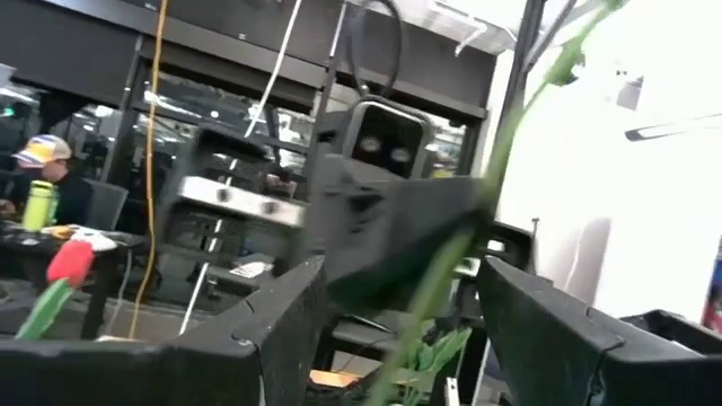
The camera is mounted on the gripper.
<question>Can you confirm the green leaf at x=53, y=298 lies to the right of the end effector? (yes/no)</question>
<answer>No</answer>
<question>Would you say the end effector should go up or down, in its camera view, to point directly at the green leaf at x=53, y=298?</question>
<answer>down</answer>
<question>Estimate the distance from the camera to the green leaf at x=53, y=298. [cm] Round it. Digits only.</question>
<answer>33</answer>
